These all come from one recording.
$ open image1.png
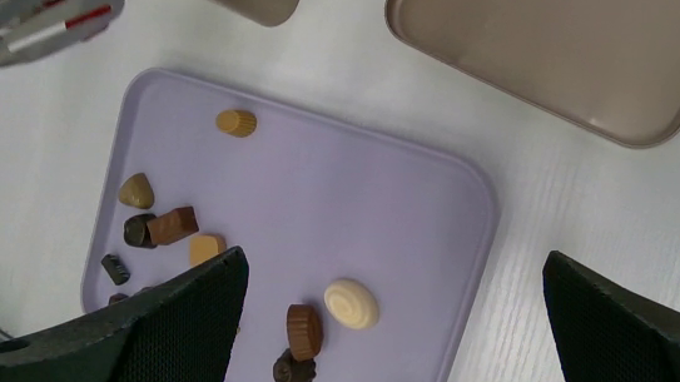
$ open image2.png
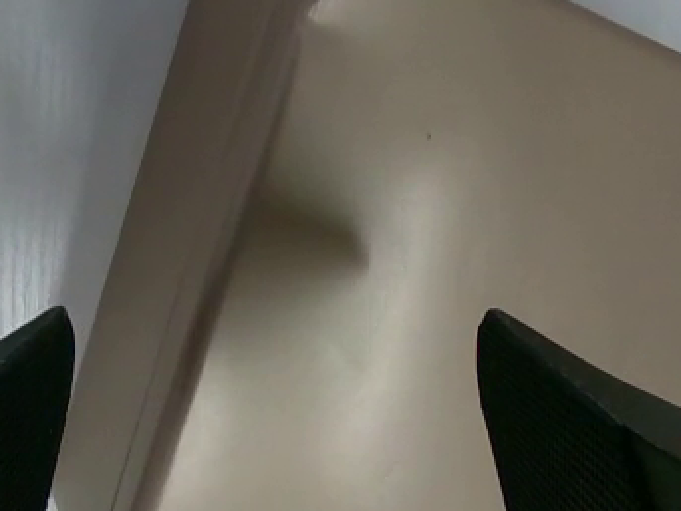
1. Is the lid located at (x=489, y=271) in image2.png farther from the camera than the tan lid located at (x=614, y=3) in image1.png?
nope
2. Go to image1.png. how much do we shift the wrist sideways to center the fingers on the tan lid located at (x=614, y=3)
117 millimeters right
